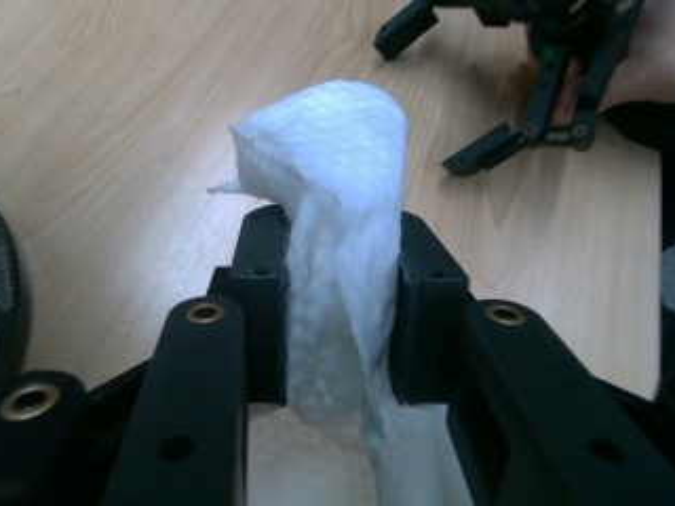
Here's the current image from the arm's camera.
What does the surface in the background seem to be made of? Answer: Wood or wood-look laminate
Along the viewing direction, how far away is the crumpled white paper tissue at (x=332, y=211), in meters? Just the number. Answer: 0.088
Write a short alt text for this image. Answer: A black two-jawed gripper pinches a crumpled white tissue over a wood-grain surface.
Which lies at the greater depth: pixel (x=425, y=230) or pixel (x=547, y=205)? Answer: pixel (x=547, y=205)
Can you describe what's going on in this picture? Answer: A black gripper is holding a crumpled white piece of soft material between its two jaws, above a light wood-grain surface. At the top right, another black mechanical gripper is visible with part of a person's hand beside it. A dark object is partly in view at the left edge.
